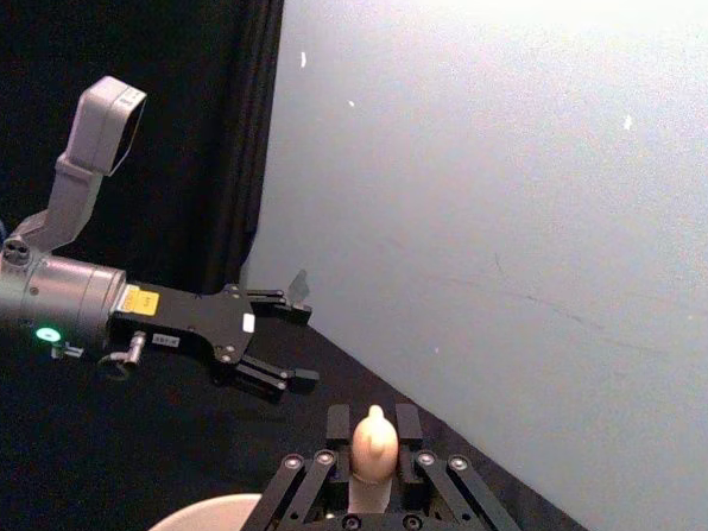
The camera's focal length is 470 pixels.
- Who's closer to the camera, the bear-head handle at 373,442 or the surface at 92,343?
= bear-head handle at 373,442
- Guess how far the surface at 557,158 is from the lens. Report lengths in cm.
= 46.5
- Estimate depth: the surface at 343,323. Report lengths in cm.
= 72.2
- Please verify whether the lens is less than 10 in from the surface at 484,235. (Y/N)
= N.
